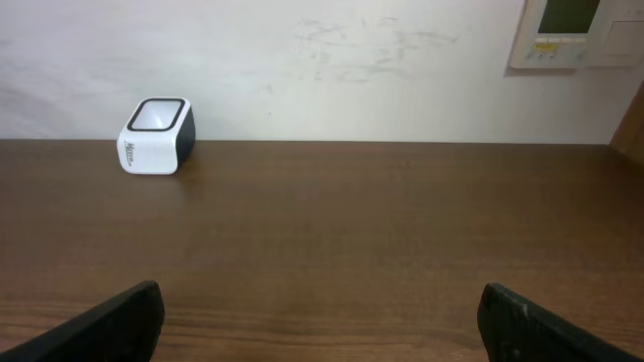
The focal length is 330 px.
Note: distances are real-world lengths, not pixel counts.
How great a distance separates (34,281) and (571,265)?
21.65 inches

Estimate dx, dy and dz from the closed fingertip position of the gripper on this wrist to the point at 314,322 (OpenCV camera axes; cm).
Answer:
(-0.4, 8.8, 18.6)

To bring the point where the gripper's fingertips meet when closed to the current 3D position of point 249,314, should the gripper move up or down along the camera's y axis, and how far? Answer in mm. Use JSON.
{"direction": "down", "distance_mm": 84}

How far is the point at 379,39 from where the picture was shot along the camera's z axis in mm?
554

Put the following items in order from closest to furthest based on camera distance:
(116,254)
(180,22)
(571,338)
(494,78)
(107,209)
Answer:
1. (571,338)
2. (116,254)
3. (107,209)
4. (180,22)
5. (494,78)

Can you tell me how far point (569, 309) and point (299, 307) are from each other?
9.70 inches

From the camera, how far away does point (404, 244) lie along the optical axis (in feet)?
1.223

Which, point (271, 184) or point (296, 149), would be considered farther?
point (296, 149)

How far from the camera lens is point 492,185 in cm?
49.8

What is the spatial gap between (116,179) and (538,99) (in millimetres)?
750

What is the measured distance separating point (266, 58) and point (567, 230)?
1.678 ft

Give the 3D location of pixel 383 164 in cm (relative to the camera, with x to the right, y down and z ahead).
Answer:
(11.0, -2.6, 55.5)

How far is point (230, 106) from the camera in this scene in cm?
60.8

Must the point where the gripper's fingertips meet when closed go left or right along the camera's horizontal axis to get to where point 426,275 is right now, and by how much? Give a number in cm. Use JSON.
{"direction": "right", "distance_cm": 10.9}

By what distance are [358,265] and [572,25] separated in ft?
1.842

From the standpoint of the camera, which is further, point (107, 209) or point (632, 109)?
point (632, 109)

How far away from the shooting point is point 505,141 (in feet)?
2.132

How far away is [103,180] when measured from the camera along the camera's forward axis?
0.494 meters

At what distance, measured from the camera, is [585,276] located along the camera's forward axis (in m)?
0.333

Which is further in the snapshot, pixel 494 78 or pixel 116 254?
pixel 494 78

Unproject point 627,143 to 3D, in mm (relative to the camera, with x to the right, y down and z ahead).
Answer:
(595, -70, 624)

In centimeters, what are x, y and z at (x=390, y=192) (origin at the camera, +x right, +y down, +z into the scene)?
(10.4, 1.9, 47.5)

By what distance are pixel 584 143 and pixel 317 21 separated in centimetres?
58.3

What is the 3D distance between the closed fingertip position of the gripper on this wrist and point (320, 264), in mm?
254

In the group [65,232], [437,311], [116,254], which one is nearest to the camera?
[437,311]

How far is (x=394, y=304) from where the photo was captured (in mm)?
299

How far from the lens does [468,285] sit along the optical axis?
32.0 cm
